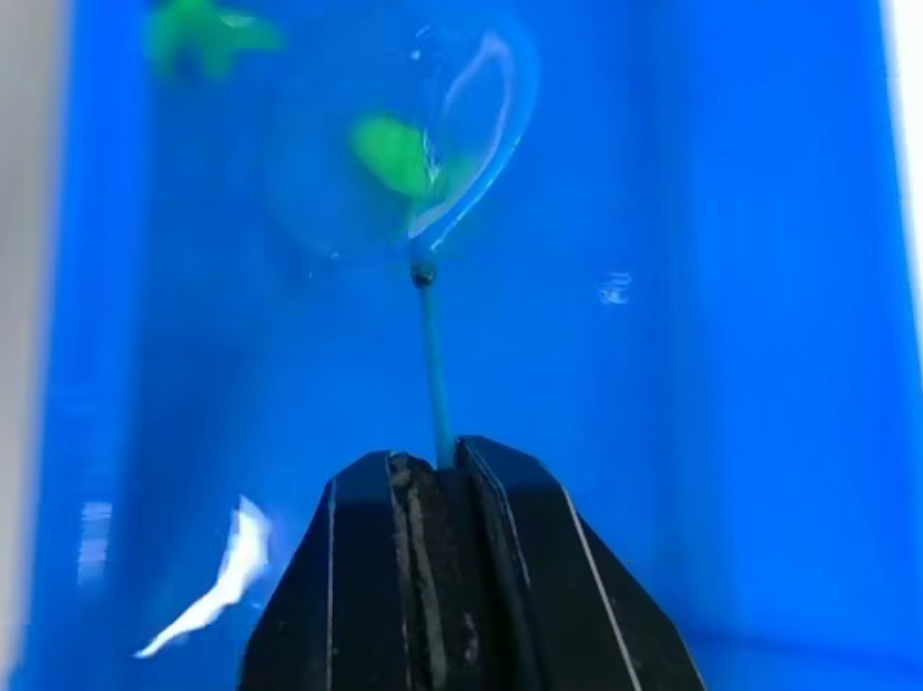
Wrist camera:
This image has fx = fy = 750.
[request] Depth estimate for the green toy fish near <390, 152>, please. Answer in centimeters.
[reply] approx. 15.8 cm
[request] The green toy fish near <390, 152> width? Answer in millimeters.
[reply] approx. 14 mm
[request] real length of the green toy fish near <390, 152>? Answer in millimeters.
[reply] approx. 23 mm
